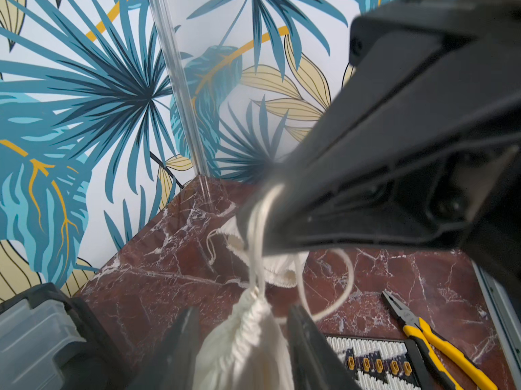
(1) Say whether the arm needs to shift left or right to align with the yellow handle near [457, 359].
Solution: right
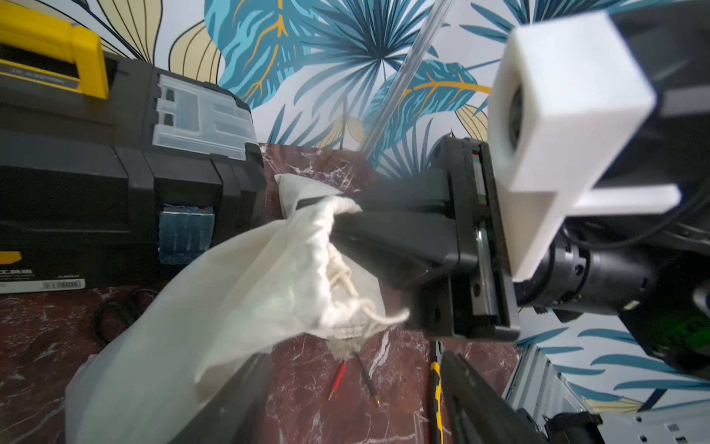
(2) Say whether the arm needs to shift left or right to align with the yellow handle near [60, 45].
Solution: left
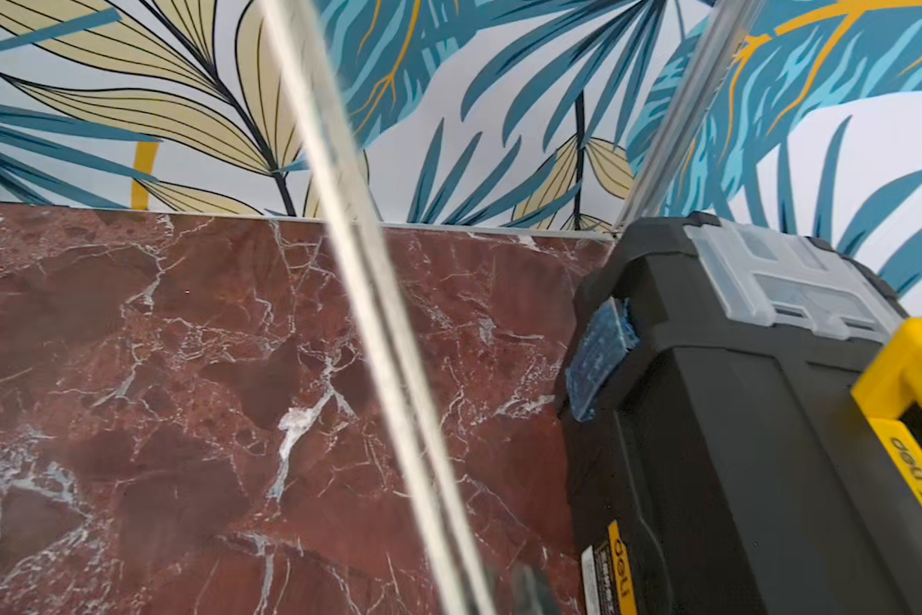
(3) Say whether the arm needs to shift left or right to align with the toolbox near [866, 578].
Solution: right
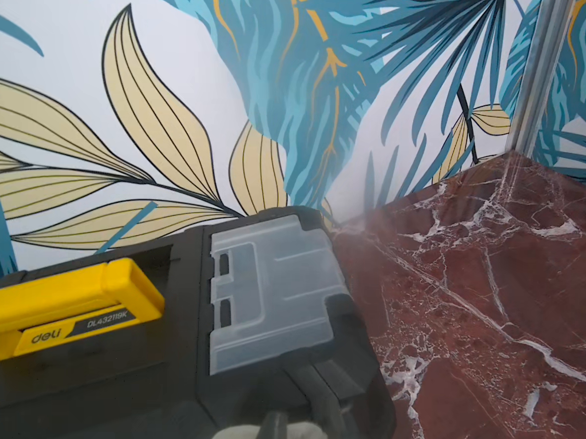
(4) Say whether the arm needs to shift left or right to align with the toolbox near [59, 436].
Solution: left
